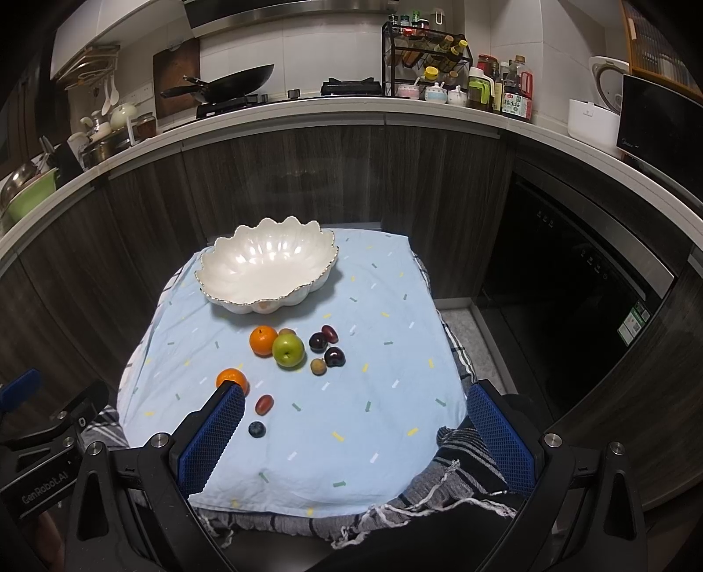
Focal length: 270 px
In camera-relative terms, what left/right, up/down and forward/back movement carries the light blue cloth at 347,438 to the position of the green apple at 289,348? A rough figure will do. left: 8 cm / up: 10 cm / forward: 6 cm
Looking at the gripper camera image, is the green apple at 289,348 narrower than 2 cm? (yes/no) no
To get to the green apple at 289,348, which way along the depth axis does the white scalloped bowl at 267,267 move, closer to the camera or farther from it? closer
